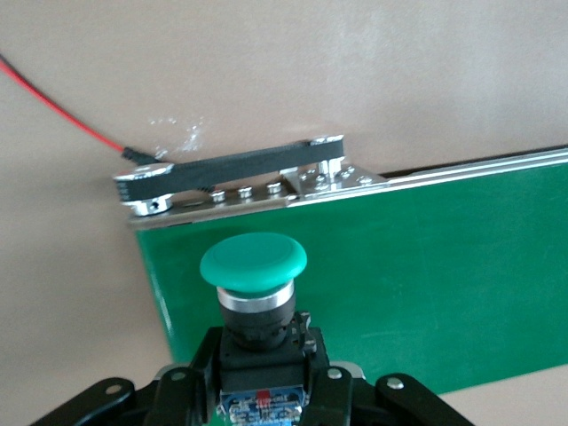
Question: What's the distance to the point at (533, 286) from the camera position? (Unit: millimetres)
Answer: 216 millimetres

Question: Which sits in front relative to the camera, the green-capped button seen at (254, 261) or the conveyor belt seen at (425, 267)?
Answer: the green-capped button

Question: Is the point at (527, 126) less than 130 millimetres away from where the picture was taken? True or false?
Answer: false

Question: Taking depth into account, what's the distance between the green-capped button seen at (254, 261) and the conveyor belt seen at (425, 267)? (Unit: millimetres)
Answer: 121 millimetres

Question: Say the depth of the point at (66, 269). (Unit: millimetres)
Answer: 234 millimetres

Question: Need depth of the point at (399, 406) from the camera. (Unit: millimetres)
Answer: 98 millimetres

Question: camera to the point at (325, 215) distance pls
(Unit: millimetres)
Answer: 178 millimetres

